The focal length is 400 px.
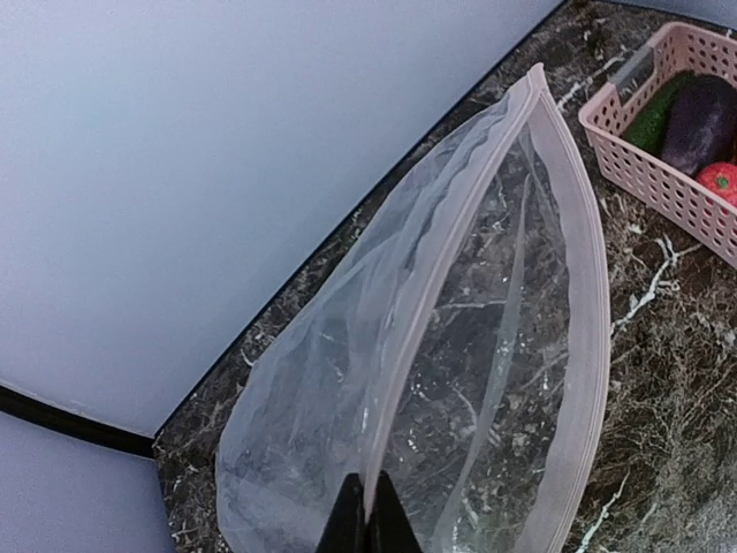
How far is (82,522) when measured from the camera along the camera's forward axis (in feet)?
1.347

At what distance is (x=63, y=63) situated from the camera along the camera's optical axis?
306mm

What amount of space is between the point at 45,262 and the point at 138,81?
0.262 meters

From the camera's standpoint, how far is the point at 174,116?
40.6 cm

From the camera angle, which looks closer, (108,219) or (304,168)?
(108,219)

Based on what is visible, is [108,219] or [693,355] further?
[108,219]

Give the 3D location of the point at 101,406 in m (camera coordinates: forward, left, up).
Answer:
(0.558, 0.443, -0.221)

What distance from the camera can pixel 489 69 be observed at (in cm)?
55.6

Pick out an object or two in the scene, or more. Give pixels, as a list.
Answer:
- zip-top bag (461,346)

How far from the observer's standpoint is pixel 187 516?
18.62 inches

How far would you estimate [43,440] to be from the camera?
46.7 cm

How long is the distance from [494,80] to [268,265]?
0.439m

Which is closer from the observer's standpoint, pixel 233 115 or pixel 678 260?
pixel 678 260

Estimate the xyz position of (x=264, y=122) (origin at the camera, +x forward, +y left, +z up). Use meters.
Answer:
(0.461, 0.119, 0.194)

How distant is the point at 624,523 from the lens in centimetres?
21.0

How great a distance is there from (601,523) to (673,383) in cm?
12.3

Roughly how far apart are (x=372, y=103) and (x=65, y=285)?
1.618 feet

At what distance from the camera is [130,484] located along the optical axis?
0.550 meters
